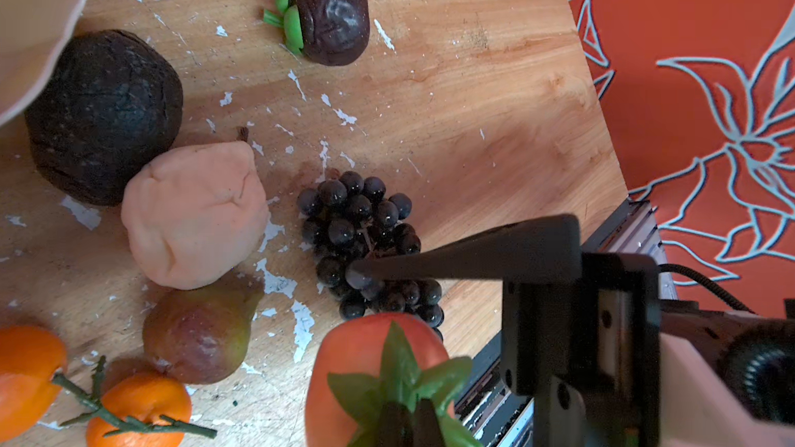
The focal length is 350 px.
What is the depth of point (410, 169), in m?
0.319
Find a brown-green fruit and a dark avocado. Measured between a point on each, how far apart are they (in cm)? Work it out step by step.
Brown-green fruit: at (198, 325), depth ≈ 16.9 cm
Dark avocado: at (104, 116), depth ≈ 15.6 cm
Gap in the image plane ≈ 9.8 cm
Depth gap = 16.9 − 15.6 = 1.3 cm
Total distance = √(gap in the image plane² + depth gap²) = √(9.8² + 1.3²) = 9.9 cm
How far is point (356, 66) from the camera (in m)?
0.297
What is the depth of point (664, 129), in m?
0.573
